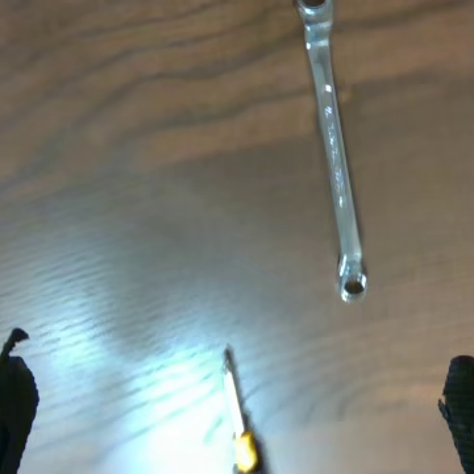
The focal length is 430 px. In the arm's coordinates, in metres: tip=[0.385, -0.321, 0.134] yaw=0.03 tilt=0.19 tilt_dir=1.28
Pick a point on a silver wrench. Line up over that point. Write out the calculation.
Silver wrench: pixel (333, 158)
Going straight down, the gripper lands at: (221, 235)
Error right in the picture ≈ 0.058 m
Error up in the picture ≈ 0.041 m
Picture right, in the arm's axes = (cos(yaw), sin(yaw)) = (cos(0.03), sin(0.03)) = (1.000, 0.030)
Picture up, in the arm's axes = (-sin(yaw), cos(yaw)) = (-0.030, 1.000)
Move = error right × picture right + error up × picture up = 0.058 × (1.000, 0.030) + 0.041 × (-0.030, 1.000) = (0.057, 0.043) m
Goal = tip + move = (0.385, -0.321) + (0.057, 0.043) = (0.442, -0.278) m
Length of the move = √(0.057² + 0.043²) = 0.071 m
Lined up already (within 0.02 m)? 0.071 ≥ 0.02, so no
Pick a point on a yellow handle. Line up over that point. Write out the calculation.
Yellow handle: pixel (246, 453)
Going straight down, the gripper lands at: (221, 235)
Error right in the picture ≈ 0.015 m
Error up in the picture ≈ -0.140 m
Picture right, in the arm's axes = (cos(yaw), sin(yaw)) = (cos(0.03), sin(0.03)) = (1.000, 0.030)
Picture up, in the arm's axes = (-sin(yaw), cos(yaw)) = (-0.030, 1.000)
Move = error right × picture right + error up × picture up = 0.015 × (1.000, 0.030) + (-0.140) × (-0.030, 1.000) = (0.019, -0.140) m
Goal = tip + move = (0.385, -0.321) + (0.019, -0.140) = (0.404, -0.461) m
Length of the move = √(0.019² + (-0.140)²) = 0.141 m
Lined up already (within 0.02 m)? 0.141 ≥ 0.02, so no
